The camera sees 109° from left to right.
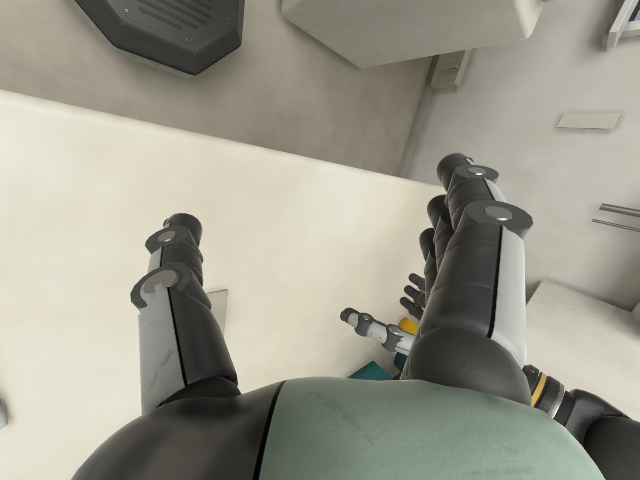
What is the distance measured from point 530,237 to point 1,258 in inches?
85.50

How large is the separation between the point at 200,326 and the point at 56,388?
16.12 inches

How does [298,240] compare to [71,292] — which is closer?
[71,292]

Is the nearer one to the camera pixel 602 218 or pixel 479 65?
pixel 602 218

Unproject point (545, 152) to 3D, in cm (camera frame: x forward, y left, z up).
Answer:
(146.4, -143.7, 55.8)

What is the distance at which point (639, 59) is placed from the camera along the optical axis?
46.68 inches

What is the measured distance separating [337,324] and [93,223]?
59.8 centimetres

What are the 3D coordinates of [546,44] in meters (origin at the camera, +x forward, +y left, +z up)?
(1.431, -1.411, 1.218)

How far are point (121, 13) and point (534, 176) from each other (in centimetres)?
215.3

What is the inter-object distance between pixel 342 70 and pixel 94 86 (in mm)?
1213

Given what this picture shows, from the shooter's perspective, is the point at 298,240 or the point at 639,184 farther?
the point at 639,184

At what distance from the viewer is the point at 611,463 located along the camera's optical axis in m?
0.166

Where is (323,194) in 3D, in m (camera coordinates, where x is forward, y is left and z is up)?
(0.459, -0.007, 0.091)

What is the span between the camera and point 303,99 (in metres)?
1.319

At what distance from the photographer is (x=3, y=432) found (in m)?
0.279

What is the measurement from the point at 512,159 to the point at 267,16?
1725 millimetres

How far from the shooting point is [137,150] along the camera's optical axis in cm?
25.8

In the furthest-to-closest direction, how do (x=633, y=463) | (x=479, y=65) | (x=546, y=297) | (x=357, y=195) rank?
1. (x=479, y=65)
2. (x=546, y=297)
3. (x=357, y=195)
4. (x=633, y=463)

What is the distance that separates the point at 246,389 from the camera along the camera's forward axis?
53.8 centimetres

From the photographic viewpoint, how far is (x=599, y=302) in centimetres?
129.2

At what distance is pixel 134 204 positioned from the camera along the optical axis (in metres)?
0.275

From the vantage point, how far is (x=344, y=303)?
2.203ft

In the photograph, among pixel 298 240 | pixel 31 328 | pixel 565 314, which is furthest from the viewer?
pixel 565 314
